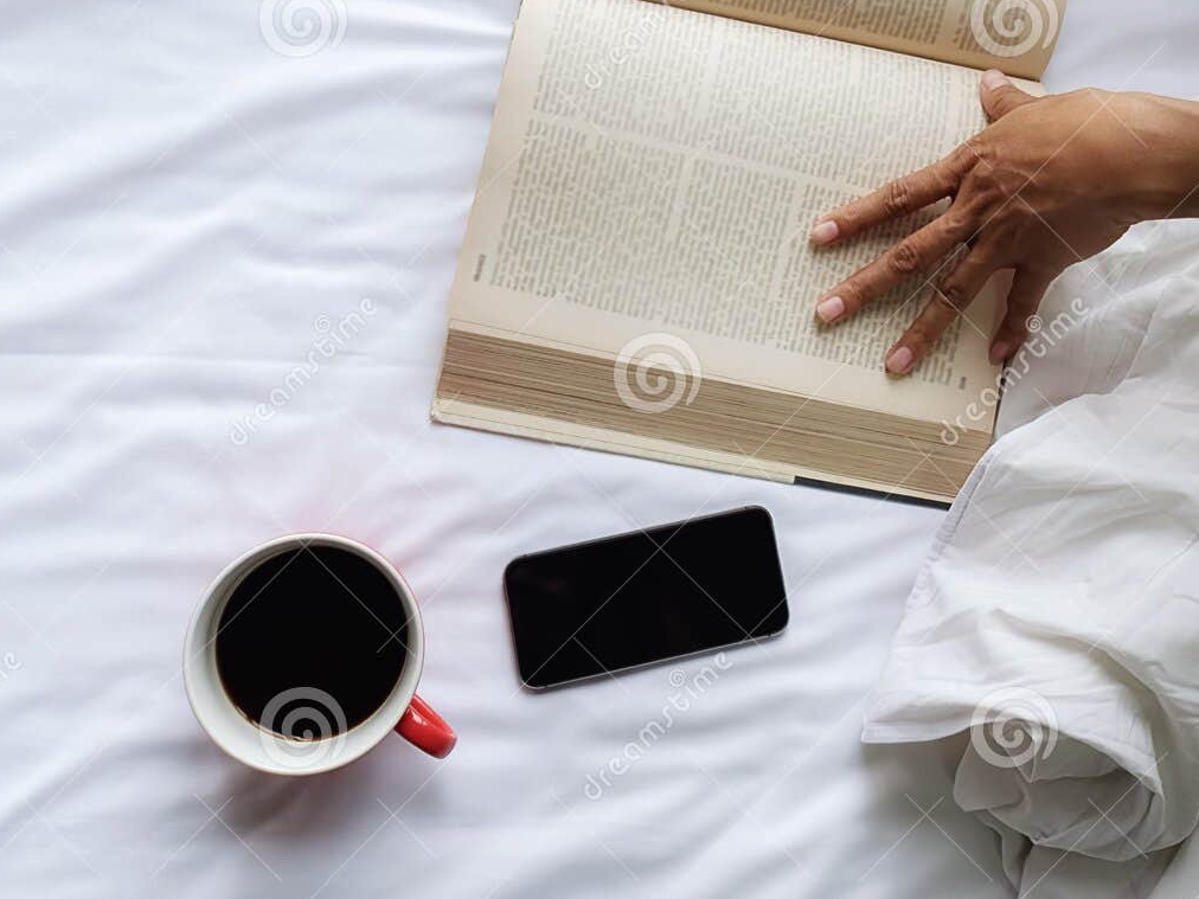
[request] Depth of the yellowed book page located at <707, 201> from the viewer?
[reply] The yellowed book page located at <707, 201> sits about 81.7 cm away.
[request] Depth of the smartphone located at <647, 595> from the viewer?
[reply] The smartphone located at <647, 595> sits about 80.7 cm away.
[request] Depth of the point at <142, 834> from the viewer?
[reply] The point at <142, 834> sits about 78.7 cm away.
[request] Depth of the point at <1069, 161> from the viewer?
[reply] The point at <1069, 161> sits about 77.5 cm away.
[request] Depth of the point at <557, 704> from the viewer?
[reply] The point at <557, 704> sits about 80.2 cm away.
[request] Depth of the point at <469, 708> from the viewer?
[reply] The point at <469, 708> sits about 80.0 cm away.
